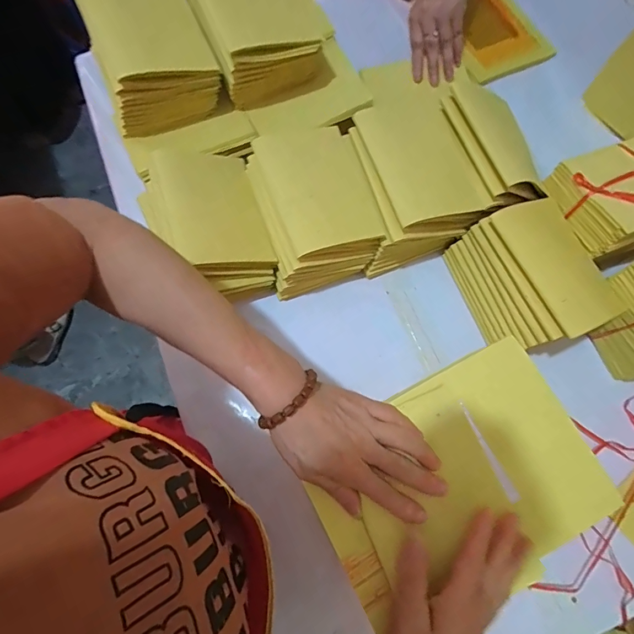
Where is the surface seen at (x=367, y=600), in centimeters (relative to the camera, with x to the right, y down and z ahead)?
(3.9, 21.8, 30.7)

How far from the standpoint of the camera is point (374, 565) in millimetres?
314

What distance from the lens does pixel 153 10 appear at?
1.656ft

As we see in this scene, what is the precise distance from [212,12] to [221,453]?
1.919 ft

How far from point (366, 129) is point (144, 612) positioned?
20.53 inches

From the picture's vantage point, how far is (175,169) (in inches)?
20.54

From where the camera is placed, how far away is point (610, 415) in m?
0.510

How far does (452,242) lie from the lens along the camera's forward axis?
0.532 metres

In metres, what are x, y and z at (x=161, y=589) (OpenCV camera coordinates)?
(-0.072, 0.125, 0.184)

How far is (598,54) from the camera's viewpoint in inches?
29.37

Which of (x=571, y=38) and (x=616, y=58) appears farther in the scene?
(x=571, y=38)

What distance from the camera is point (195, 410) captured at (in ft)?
1.528

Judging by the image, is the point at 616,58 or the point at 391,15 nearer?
the point at 616,58

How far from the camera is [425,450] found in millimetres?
323

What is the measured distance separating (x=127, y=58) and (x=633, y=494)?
0.855m

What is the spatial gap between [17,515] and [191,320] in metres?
0.164

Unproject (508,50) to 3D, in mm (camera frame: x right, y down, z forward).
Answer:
(321, -448, 672)

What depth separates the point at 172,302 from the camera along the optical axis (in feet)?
0.986

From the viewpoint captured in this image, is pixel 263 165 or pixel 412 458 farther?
pixel 263 165

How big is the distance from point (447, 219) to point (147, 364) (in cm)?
132.5

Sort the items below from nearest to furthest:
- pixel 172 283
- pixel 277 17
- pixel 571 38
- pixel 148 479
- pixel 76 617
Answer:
pixel 76 617 → pixel 148 479 → pixel 172 283 → pixel 277 17 → pixel 571 38

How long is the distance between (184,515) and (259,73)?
1.611 ft

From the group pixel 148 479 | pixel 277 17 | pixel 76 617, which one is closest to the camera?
pixel 76 617
